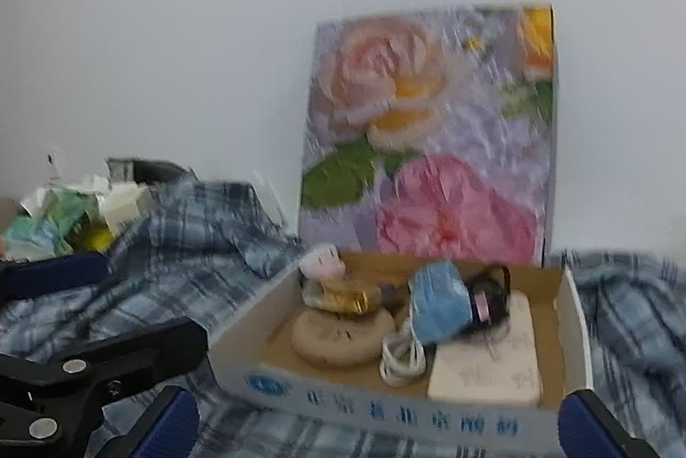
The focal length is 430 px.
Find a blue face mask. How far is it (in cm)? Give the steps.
Position in the image: (440, 296)
Opposite edges: (410, 306), (470, 298)
Apparent span = sqrt((470 - 410)^2 + (306 - 298)^2) = 61 px
Real span ≈ 4.3 cm
Depth = focal length * real span / apparent span = 430 * 4.3 / 61 = 30.3 cm
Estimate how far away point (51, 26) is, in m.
0.72
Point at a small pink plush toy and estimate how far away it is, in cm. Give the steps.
Position in the image: (320, 261)
Opposite edges: (299, 264), (342, 260)
Apparent span = sqrt((342 - 299)^2 + (264 - 260)^2) = 43 px
Real span ≈ 4.0 cm
Depth = focal length * real span / apparent span = 430 * 4.0 / 43 = 40.0 cm
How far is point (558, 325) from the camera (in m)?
0.34
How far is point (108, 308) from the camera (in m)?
0.38
